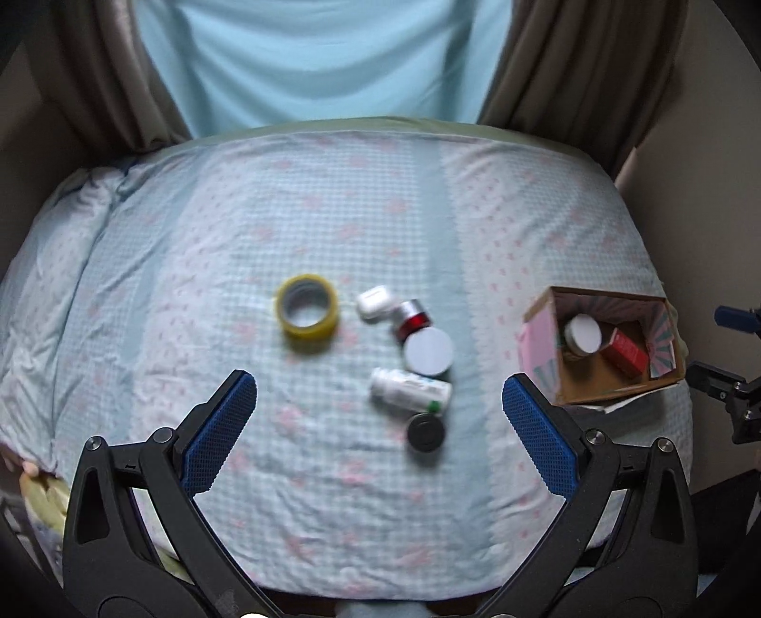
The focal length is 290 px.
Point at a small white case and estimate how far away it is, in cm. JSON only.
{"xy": [374, 303], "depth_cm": 47.3}
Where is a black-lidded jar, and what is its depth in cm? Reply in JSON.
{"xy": [426, 431], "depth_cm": 35.3}
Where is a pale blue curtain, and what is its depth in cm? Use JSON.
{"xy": [323, 62], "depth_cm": 70.8}
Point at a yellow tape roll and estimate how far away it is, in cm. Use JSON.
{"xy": [308, 313], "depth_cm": 47.7}
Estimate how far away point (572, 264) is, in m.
0.541
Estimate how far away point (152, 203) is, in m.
0.612
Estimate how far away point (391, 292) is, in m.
0.503
